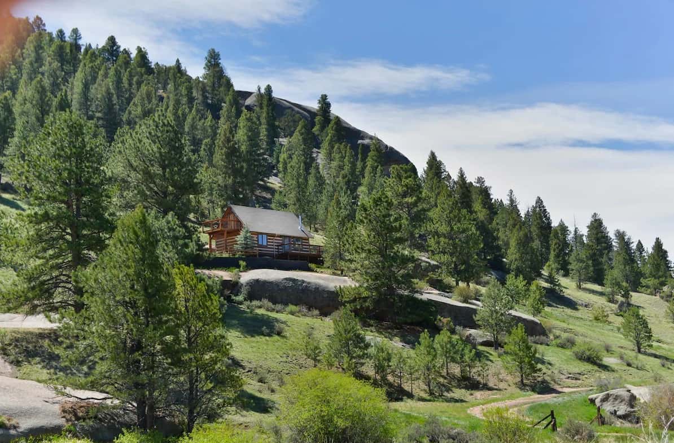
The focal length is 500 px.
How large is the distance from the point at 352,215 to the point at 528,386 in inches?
1286

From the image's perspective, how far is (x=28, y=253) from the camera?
2356cm

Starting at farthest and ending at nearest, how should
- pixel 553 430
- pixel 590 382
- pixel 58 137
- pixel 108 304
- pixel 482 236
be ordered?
pixel 482 236 → pixel 590 382 → pixel 58 137 → pixel 553 430 → pixel 108 304

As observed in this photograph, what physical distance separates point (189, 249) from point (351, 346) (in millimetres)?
11180

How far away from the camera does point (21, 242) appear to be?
2298 cm

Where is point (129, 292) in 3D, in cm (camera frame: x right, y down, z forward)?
(-726, 249, 1756)

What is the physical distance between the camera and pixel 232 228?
48562mm

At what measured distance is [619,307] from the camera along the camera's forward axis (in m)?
77.6

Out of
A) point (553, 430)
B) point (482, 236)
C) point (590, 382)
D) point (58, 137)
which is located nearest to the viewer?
point (553, 430)

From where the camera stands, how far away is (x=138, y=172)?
3803cm

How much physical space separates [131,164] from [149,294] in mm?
23277

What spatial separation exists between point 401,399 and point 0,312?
20288 mm

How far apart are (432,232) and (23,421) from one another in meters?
50.3

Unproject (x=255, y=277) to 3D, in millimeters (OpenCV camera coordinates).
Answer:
(-6052, 4188, 37219)

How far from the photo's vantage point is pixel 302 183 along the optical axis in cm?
7619

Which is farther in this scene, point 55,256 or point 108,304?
point 55,256

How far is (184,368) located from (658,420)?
21466 mm

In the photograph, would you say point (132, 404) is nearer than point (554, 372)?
Yes

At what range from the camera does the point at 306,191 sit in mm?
76750

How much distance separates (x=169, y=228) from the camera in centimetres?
2944

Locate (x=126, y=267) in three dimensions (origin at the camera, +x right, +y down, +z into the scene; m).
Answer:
(-7.43, 1.64, 17.72)

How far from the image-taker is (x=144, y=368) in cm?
1775

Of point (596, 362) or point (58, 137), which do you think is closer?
point (58, 137)
